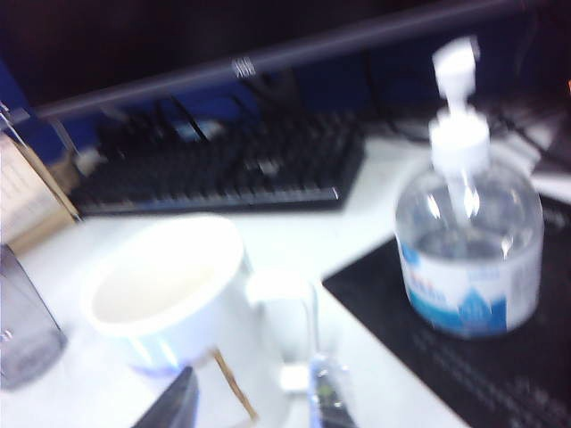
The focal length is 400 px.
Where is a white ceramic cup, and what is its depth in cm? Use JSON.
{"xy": [177, 294], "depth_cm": 24.3}
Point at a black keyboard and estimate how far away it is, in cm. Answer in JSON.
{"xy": [298, 162], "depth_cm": 44.4}
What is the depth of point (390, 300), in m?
0.305
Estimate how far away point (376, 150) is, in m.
0.523
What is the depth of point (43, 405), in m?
0.313
